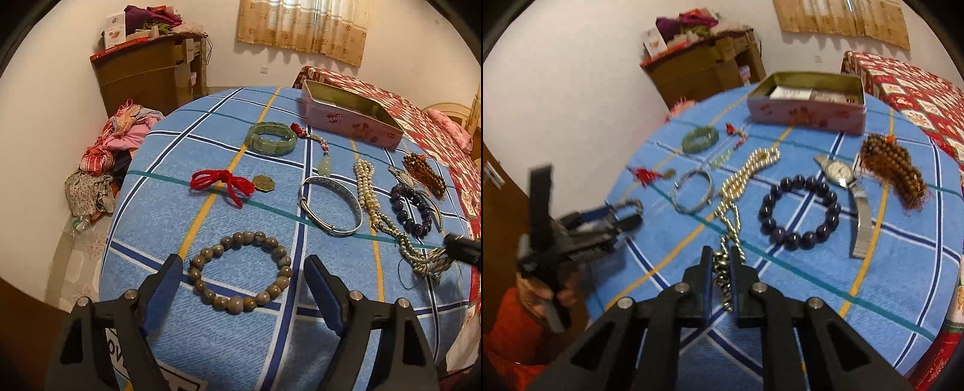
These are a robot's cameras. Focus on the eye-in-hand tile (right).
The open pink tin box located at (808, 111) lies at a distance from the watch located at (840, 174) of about 12 cm.
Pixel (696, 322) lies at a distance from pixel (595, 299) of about 19 cm.
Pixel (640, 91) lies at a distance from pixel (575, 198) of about 89 cm.
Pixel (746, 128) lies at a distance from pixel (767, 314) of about 29 cm.
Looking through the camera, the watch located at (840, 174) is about 17 cm away.
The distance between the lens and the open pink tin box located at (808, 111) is 22 cm.
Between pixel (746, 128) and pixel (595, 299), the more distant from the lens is pixel (746, 128).
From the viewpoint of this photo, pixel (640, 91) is 112 cm away.
